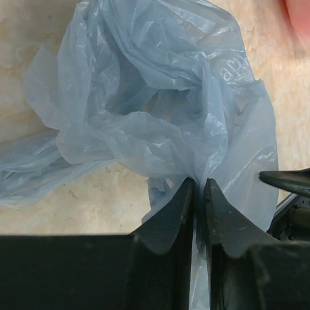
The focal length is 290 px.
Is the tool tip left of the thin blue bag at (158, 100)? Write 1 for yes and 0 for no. 0
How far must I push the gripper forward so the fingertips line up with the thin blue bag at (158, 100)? In the gripper's forward direction, the gap from the tips to the thin blue bag at (158, 100) measures 6.2 centimeters.
